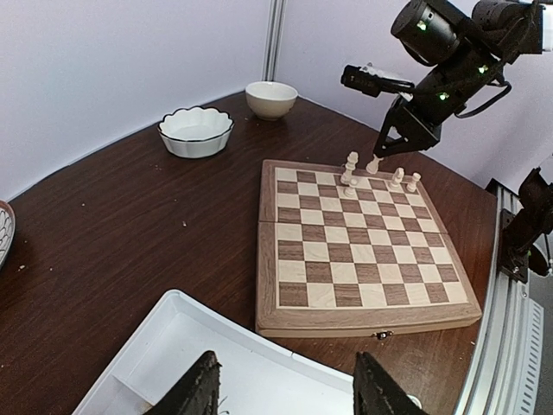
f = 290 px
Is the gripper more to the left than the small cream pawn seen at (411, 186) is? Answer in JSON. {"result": true}
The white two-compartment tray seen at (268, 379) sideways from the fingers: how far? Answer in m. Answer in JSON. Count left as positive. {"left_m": 0.018}
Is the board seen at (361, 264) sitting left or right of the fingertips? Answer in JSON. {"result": "right"}
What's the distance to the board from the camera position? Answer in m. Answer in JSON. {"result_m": 0.342}
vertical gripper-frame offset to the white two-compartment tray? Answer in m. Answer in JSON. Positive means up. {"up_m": -0.161}
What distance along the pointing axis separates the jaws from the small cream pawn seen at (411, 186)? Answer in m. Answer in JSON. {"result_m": 0.382}
